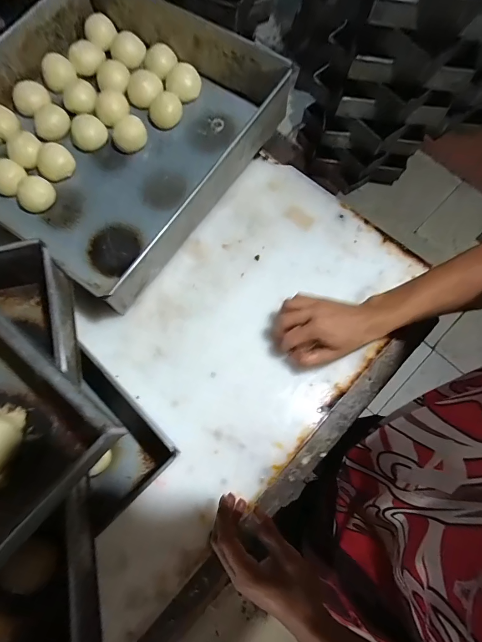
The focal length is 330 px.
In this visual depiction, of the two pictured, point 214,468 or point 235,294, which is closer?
point 214,468

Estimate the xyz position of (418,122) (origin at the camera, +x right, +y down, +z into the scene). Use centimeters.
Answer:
(65.5, -70.8, 146.8)

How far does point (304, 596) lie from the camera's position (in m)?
0.268

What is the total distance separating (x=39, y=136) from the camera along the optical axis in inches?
23.27

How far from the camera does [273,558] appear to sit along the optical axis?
0.909 ft

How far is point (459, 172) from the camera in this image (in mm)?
1845

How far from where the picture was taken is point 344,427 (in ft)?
1.459

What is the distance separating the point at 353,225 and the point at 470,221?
1.392 m

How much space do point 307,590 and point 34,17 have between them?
0.866m

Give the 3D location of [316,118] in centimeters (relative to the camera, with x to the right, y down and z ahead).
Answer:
(30.8, -82.5, 164.0)

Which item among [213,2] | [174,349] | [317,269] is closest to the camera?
[174,349]

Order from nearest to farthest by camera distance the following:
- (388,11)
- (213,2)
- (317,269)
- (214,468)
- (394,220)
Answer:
(214,468), (317,269), (213,2), (388,11), (394,220)

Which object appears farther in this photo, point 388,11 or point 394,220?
point 394,220

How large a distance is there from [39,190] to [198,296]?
29.9 cm

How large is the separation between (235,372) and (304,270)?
0.605 feet

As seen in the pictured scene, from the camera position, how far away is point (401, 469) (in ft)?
1.163

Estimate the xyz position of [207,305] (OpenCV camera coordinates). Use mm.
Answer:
(-51, -13, 488)

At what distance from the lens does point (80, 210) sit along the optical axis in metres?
0.539

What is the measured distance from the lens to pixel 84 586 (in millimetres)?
241

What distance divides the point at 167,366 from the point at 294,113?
5.630ft

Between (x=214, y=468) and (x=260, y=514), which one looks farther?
(x=214, y=468)

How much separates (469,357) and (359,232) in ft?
4.048

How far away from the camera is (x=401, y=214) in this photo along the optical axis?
1707 mm
